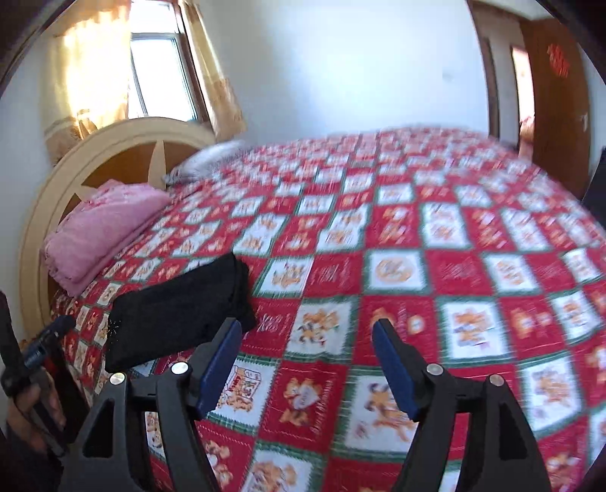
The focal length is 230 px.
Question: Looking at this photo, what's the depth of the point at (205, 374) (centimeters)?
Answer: Depth: 7 centimeters.

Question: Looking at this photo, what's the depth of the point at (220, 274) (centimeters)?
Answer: Depth: 37 centimeters.

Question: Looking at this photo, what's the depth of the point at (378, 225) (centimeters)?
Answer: Depth: 42 centimeters.

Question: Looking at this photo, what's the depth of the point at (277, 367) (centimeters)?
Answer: Depth: 25 centimeters.

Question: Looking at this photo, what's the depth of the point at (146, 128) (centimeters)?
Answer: Depth: 100 centimeters.

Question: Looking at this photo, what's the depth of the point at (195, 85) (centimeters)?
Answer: Depth: 139 centimeters.

